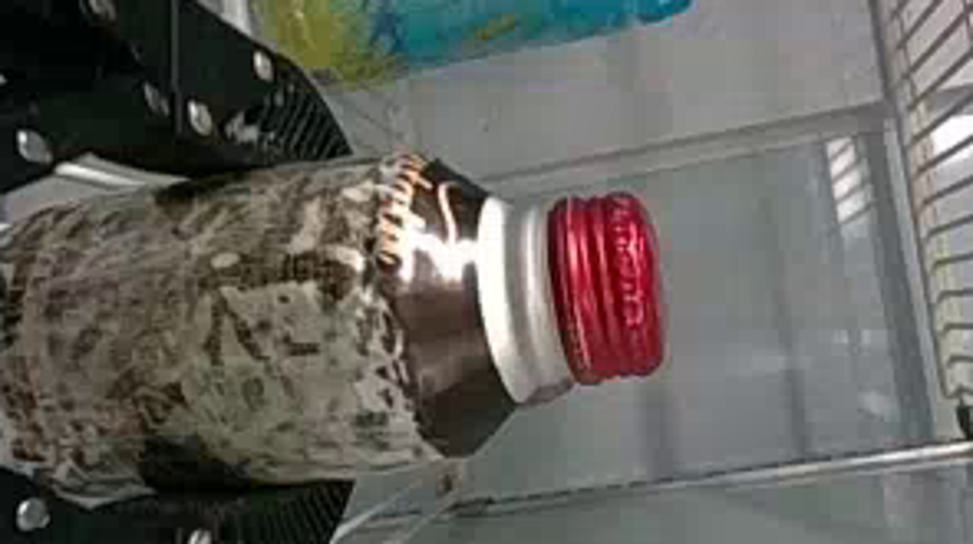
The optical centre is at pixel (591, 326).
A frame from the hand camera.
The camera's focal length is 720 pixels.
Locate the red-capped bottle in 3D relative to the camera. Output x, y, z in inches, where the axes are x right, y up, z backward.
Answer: (-2.2, 0.0, -5.2)
